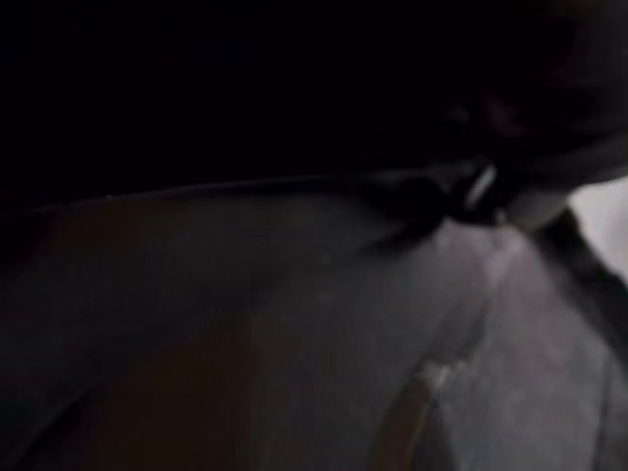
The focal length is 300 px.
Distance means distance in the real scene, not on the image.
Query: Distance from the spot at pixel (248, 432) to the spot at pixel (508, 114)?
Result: 0.098 m
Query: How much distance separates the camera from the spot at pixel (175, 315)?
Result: 0.070 m
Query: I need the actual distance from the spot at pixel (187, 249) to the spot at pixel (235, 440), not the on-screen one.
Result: 0.046 m
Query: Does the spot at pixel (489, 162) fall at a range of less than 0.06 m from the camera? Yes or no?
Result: No
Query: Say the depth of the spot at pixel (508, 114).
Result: 0.070 m
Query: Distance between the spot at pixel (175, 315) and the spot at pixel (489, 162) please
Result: 0.095 m
